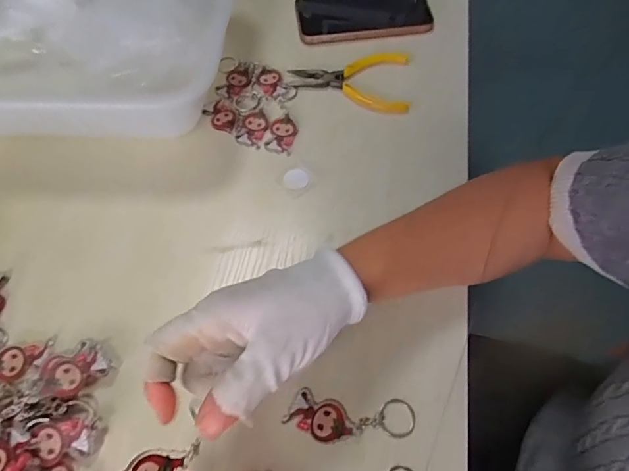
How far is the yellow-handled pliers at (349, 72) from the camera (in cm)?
48.3
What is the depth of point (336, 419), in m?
0.317
